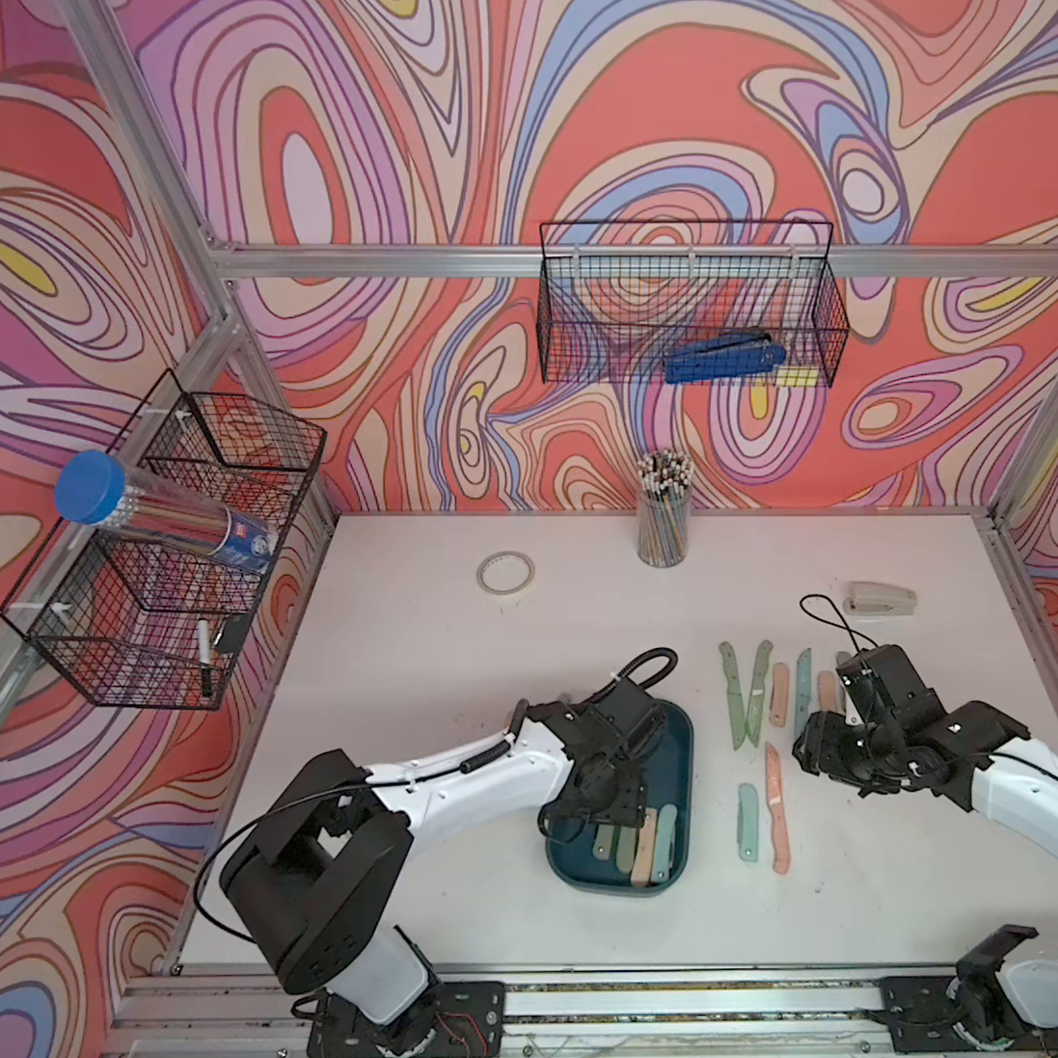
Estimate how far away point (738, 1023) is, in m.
0.76
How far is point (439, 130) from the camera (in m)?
0.82
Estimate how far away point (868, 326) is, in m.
1.01
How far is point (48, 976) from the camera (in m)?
0.67
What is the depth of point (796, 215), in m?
0.91
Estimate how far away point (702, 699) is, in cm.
99.7
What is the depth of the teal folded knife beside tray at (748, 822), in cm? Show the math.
Edges: (748, 782), (748, 863)
Real size ≈ 9.8 cm
Apparent size = 863 - 782 = 81 px
Focal length ≈ 710 px
Depth = focal length × real size / apparent size = 710 × 9.8 / 81 = 85.9 cm
